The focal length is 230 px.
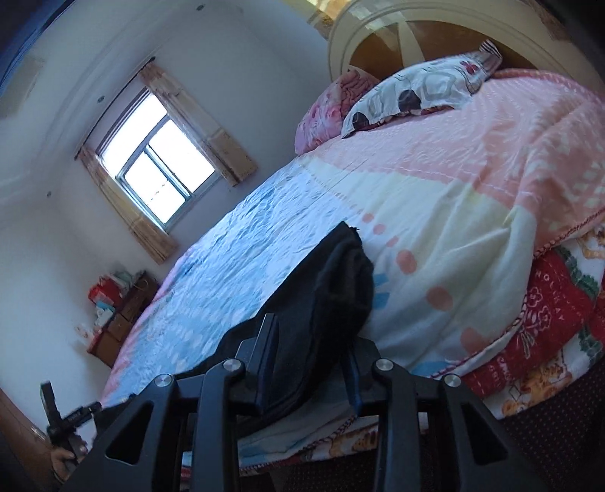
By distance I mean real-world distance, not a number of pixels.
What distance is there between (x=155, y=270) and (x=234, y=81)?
2.426m

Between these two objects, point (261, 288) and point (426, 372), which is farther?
point (261, 288)

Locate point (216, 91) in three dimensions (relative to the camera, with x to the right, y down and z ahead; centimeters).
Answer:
(-93.5, -177.8, 183.3)

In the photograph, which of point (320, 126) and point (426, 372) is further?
point (320, 126)

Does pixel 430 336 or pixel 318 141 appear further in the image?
pixel 318 141

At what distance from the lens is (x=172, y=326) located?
55.6 centimetres

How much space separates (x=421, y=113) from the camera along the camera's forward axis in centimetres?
44.4

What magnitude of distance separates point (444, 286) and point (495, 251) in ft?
0.112

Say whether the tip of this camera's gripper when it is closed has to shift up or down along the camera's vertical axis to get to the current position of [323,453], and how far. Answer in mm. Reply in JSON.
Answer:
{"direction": "down", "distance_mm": 87}

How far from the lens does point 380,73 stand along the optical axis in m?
0.867

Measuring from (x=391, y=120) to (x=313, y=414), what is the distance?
75.5 cm

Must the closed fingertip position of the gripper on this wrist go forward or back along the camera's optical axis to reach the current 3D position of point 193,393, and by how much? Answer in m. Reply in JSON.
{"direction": "back", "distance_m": 0.066}

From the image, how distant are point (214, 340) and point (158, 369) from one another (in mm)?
245

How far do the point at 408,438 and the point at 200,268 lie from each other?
2.846ft

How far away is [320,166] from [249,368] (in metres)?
0.725

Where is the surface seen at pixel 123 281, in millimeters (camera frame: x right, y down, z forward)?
(-2350, 277, 2325)

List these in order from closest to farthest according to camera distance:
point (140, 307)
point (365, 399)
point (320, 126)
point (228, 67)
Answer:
point (365, 399) < point (320, 126) < point (228, 67) < point (140, 307)

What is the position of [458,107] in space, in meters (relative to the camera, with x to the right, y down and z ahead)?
(0.300, -0.298, 0.304)

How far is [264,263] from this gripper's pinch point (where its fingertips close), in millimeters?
280

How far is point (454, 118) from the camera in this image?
27.3cm

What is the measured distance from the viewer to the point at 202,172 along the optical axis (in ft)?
7.472

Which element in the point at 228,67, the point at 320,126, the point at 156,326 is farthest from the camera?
the point at 228,67

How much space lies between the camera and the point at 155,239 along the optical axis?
7.515 ft

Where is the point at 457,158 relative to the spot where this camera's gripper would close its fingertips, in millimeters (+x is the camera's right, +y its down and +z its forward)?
(154, -140, 53)

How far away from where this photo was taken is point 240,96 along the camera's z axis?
1.912 meters

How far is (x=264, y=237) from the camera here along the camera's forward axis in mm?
534

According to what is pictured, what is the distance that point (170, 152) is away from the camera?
2.107 metres
